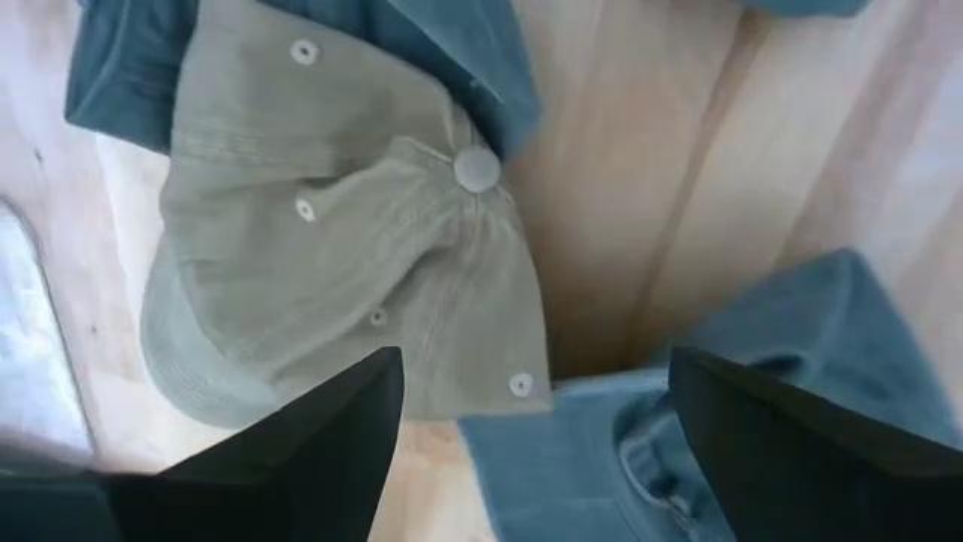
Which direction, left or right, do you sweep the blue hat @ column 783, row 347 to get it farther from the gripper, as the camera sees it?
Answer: right
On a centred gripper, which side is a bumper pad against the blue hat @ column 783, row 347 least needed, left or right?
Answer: left
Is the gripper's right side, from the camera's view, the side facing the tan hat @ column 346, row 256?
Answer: no
